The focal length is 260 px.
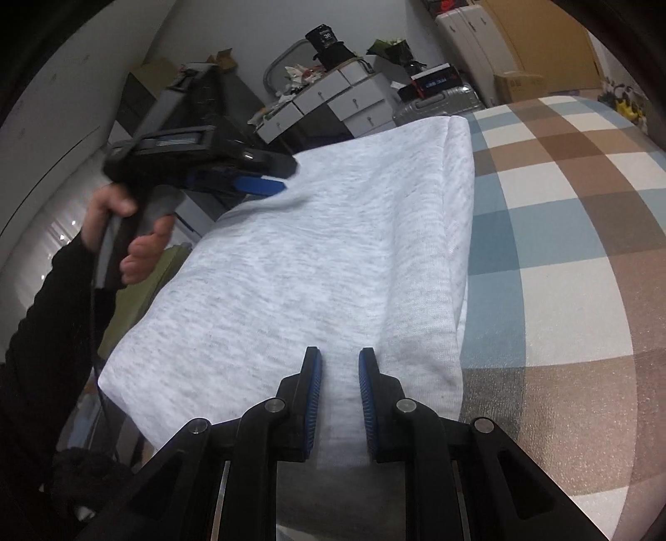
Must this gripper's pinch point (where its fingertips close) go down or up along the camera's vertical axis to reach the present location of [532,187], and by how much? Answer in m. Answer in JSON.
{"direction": "up", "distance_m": 0.113}

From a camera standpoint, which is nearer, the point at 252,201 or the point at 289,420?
the point at 289,420

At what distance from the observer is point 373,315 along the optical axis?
0.13 meters

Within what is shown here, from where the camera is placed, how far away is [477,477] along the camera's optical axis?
50mm

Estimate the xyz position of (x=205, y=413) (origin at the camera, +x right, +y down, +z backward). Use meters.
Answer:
(-0.070, 0.065, -0.108)

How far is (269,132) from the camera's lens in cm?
152.8

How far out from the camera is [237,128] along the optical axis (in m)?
1.54

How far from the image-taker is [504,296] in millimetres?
119

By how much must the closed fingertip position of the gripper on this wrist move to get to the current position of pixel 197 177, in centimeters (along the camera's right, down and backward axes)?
(-11.3, -12.2, -3.6)

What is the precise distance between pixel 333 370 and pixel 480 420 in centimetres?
7.0

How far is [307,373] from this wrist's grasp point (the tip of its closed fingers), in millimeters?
35

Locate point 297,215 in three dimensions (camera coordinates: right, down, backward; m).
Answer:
(-0.034, -0.056, -0.195)

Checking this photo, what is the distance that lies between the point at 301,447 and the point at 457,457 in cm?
4.9

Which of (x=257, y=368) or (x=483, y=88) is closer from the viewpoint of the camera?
(x=257, y=368)

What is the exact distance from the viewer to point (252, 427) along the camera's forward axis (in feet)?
0.21

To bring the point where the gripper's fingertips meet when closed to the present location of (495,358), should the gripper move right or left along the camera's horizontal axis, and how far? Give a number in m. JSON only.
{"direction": "right", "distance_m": 0.072}

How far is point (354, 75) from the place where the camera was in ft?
3.64

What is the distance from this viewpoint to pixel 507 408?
0.281 feet

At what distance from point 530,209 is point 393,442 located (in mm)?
171

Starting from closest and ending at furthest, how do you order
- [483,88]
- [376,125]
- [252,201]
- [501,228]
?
[501,228]
[252,201]
[483,88]
[376,125]

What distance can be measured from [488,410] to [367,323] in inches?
2.91

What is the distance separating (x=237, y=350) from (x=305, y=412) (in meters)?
0.07

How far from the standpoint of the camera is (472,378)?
0.10 meters

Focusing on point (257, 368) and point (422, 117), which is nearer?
point (257, 368)

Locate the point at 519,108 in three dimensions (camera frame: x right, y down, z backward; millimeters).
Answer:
(238, -239, -217)

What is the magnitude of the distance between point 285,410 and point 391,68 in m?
1.86

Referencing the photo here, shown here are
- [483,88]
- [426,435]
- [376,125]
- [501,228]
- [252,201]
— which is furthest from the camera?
[376,125]
